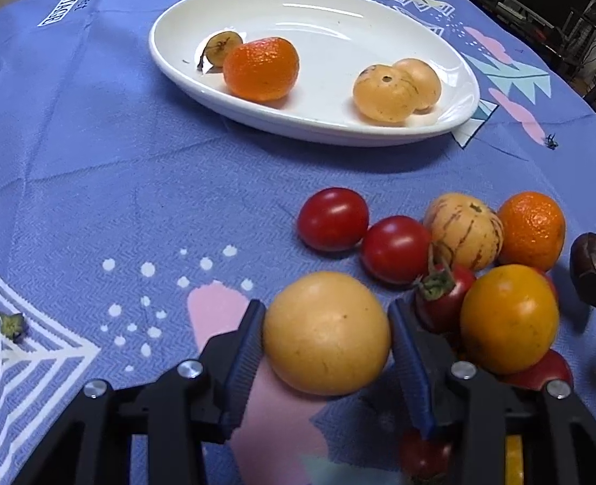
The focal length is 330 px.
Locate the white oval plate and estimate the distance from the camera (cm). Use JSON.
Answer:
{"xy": [326, 14], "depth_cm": 27.9}

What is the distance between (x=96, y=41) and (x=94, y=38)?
12mm

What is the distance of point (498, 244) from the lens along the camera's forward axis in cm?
13.3

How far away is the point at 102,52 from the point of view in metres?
0.214

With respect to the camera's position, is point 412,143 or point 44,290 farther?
point 412,143

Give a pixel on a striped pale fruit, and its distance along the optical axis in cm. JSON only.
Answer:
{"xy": [464, 230], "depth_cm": 13.2}

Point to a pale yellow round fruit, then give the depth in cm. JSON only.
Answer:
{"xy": [326, 333], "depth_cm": 9.9}

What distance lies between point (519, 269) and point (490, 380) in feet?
0.150

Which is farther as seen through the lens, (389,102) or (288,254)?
(389,102)

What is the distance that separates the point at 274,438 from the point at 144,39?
30.4cm

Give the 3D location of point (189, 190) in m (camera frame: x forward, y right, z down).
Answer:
(0.158, -0.054, -0.025)

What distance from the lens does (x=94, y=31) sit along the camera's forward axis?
0.766 ft

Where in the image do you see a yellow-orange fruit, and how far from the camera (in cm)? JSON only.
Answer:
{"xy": [509, 317], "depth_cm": 8.6}

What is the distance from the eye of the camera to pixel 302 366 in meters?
0.100

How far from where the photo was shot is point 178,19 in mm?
209

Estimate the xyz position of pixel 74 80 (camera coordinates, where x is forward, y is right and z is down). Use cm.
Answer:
(19.1, -17.8, -12.0)

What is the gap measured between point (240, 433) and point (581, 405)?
110 mm

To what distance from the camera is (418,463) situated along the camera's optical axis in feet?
0.295

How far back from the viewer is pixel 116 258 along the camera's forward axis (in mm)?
134

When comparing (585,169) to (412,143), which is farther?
(585,169)

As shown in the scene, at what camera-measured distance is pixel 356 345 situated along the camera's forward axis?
0.325 ft

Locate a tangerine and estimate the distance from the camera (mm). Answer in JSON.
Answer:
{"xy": [261, 68], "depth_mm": 165}
